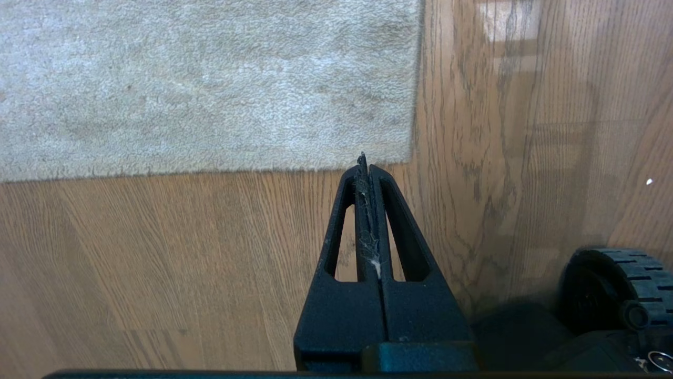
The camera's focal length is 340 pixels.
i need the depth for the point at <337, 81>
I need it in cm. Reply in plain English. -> 38.4 cm, roughly.
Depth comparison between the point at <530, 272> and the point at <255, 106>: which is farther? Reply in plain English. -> I'd go with the point at <530, 272>.
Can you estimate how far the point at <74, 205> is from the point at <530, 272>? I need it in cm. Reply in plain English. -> It comes to 67.8 cm.
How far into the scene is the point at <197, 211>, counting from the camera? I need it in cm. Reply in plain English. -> The depth is 48.3 cm.
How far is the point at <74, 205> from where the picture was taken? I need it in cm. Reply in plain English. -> That's 48.7 cm.
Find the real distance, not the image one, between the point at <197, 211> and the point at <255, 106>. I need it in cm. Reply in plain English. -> Roughly 18.1 cm.
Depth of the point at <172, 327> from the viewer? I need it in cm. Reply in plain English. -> Its depth is about 58.0 cm.
